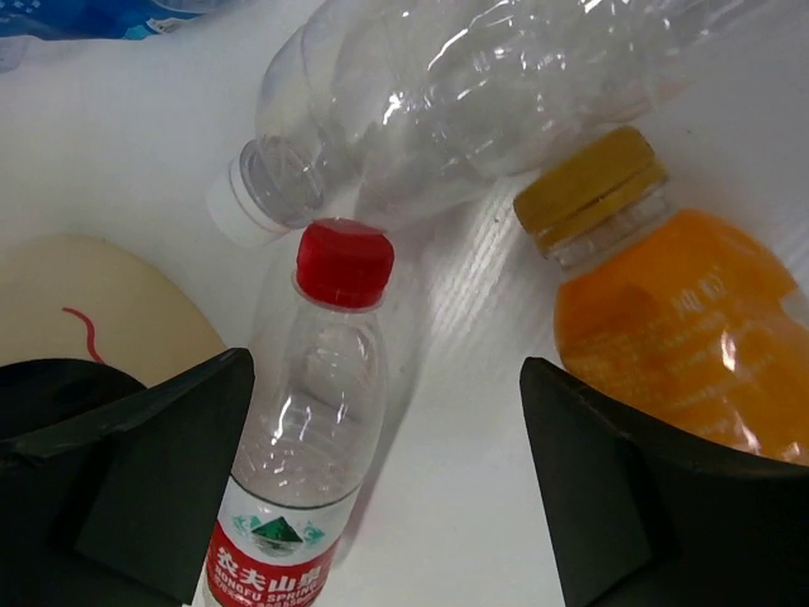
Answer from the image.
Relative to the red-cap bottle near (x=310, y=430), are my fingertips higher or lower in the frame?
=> higher
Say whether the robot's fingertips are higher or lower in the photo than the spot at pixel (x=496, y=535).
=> higher
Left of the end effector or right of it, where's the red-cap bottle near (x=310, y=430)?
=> left
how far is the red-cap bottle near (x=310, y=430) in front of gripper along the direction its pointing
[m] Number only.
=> 0.005
